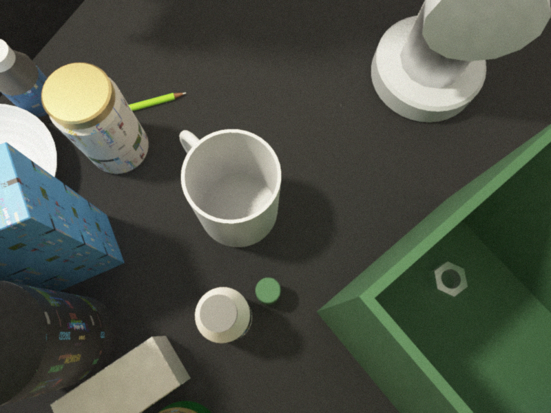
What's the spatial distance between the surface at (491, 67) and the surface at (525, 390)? ~0.382 meters
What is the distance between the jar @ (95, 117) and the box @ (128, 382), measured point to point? ~0.237 meters
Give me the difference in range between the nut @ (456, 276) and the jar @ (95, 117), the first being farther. ~0.082 meters
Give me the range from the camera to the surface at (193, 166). ~0.416 meters
